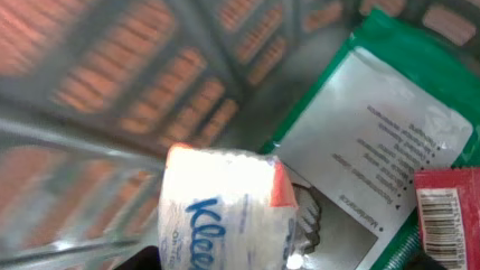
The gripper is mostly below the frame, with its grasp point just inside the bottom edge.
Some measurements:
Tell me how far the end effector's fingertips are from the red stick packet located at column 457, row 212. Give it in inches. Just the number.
3.1

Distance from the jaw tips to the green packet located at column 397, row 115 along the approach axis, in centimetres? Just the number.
6.8

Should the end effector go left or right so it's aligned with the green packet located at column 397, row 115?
right

